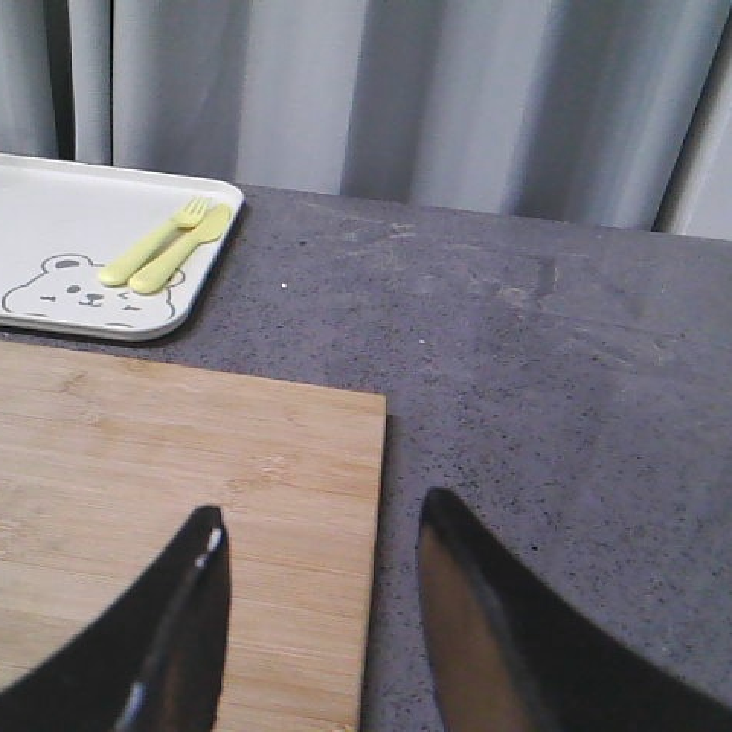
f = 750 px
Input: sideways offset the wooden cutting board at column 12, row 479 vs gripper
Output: Left: 5.7 inches.
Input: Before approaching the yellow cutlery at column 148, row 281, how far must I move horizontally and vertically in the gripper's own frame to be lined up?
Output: Left: 4.9 inches, then down: 2.8 inches.
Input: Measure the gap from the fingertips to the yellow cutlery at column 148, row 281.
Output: 17.3 inches.
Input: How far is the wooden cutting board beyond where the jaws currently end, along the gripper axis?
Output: 8.2 inches.
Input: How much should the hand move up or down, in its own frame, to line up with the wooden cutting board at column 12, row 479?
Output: Down: 4.3 inches.
